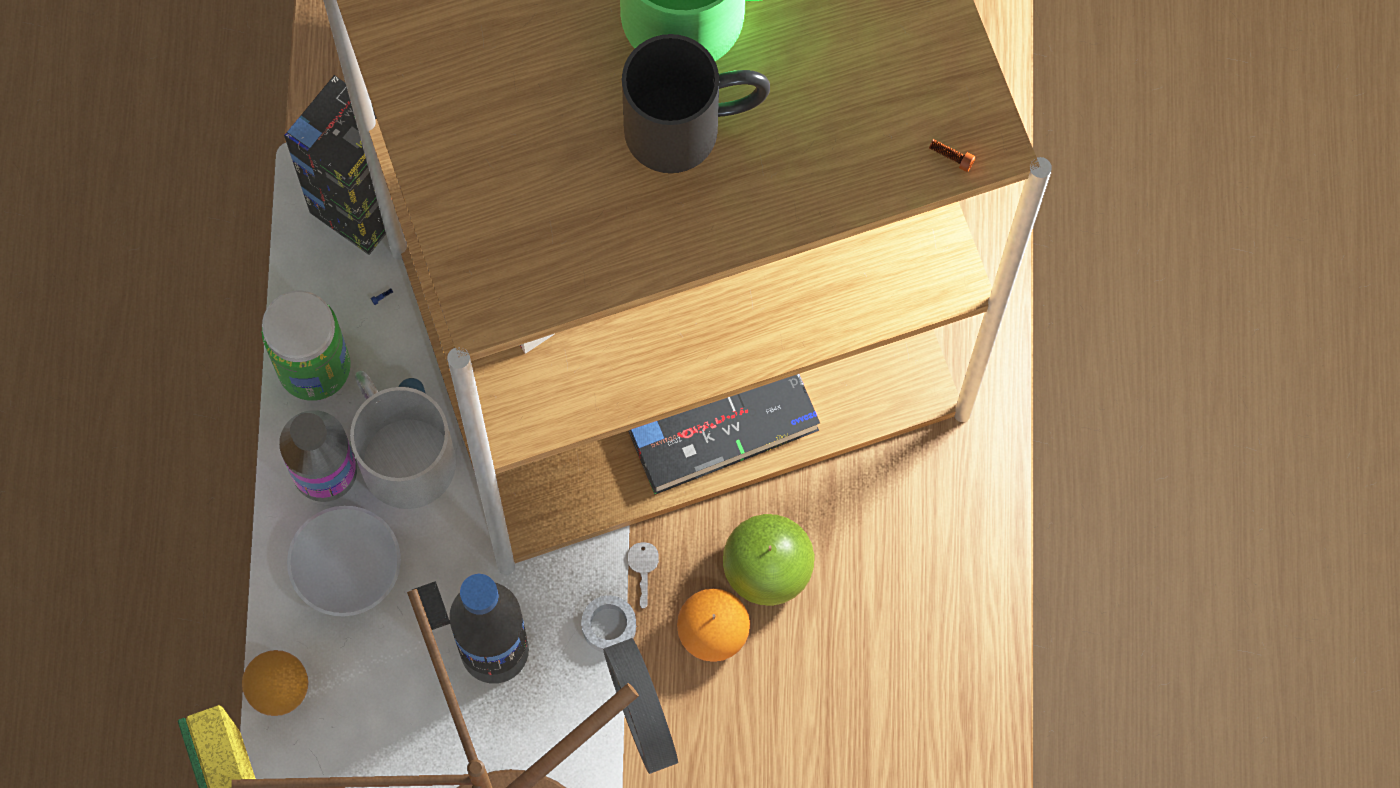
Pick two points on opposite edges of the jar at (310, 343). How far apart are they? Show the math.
Real span ~ 6.5 cm
Opposite edges: (270, 357), (341, 333)
Apparent span = sqrt((341 - 270)**2 + (357 - 333)**2) = 75 px
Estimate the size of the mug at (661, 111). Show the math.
Real span ~ 8.7 cm
Opposite edges: (628, 145), (713, 60)
Apparent span = sqrt((713 - 628)**2 + (145 - 60)**2) = 120 px
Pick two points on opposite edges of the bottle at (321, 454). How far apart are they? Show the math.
Real span ~ 5.6 cm
Opposite edges: (287, 468), (349, 443)
Apparent span = sqrt((349 - 287)**2 + (468 - 443)**2) = 67 px
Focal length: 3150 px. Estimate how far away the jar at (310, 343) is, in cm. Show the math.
Depth = focal length * real span / apparent span = 3150 * 6.5 / 75 = 273.0 cm
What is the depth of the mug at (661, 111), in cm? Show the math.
Depth = focal length * real span / apparent span = 3150 * 8.7 / 120 = 228.4 cm
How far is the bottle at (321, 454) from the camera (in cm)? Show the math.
Depth = focal length * real span / apparent span = 3150 * 5.6 / 67 = 263.3 cm
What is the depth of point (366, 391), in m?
2.733
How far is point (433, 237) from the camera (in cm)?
219.4
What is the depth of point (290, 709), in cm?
270.5
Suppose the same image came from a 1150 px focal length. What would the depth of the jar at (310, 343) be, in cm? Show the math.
Depth = focal length * real span / apparent span = 1150 * 6.5 / 75 = 99.7 cm
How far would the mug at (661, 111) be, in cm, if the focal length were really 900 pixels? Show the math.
Depth = focal length * real span / apparent span = 900 * 8.7 / 120 = 65.2 cm
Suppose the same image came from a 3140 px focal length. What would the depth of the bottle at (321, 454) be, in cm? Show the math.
Depth = focal length * real span / apparent span = 3140 * 5.6 / 67 = 262.4 cm
